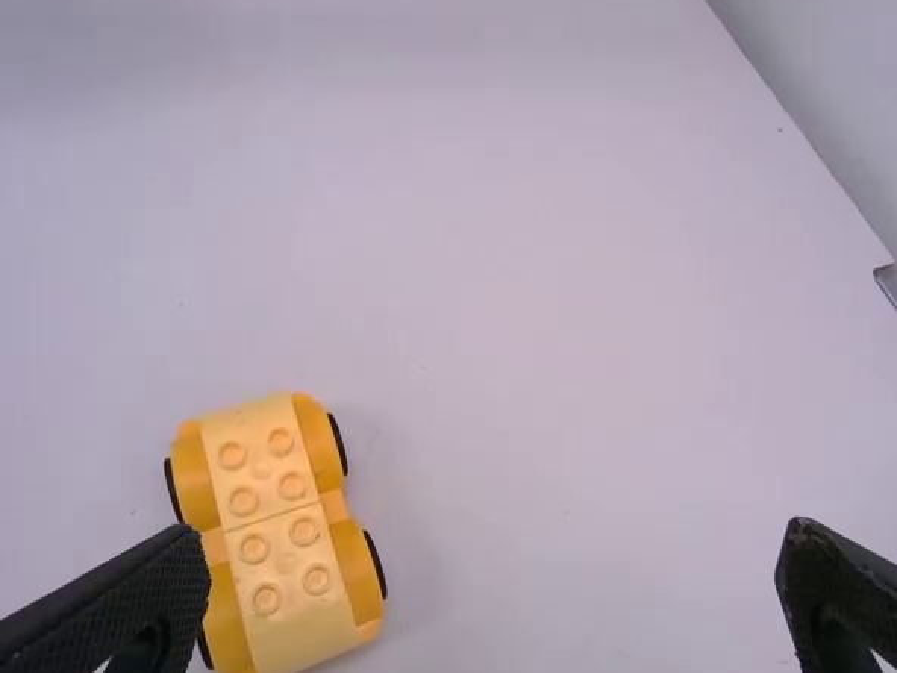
Give the straight-line distance between the studded orange block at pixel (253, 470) and the tool tip.
Answer:
Estimated at 13.0 centimeters.
